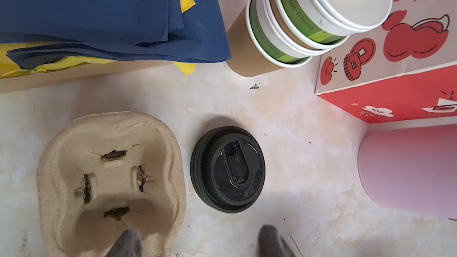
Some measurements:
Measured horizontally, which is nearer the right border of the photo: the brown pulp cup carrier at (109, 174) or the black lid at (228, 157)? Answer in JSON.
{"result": "the black lid"}
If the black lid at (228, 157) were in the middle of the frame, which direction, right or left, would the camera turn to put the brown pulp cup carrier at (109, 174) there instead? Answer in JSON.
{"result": "left"}
